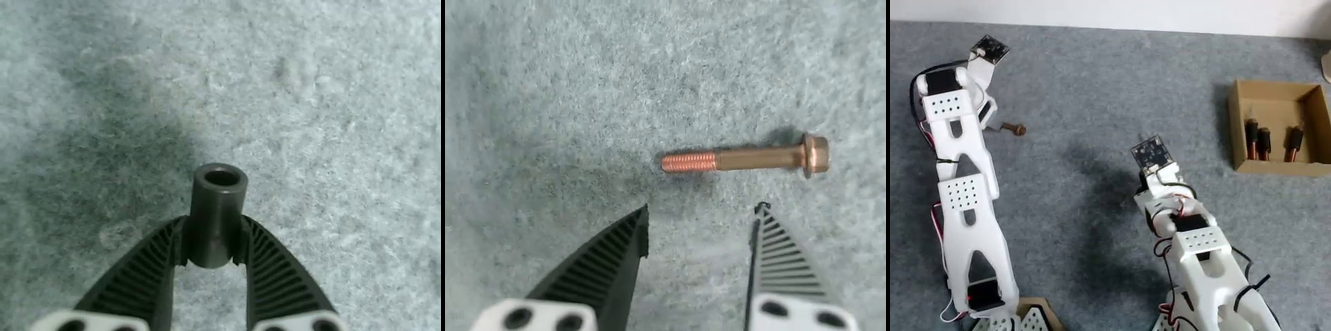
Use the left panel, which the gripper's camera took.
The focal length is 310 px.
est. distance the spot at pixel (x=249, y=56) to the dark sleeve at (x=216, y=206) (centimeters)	10.6
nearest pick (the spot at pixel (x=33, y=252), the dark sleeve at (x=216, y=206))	dark sleeve at (x=216, y=206)
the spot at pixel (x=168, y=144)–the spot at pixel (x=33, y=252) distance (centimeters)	7.5
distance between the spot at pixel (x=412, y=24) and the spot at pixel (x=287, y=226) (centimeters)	16.4
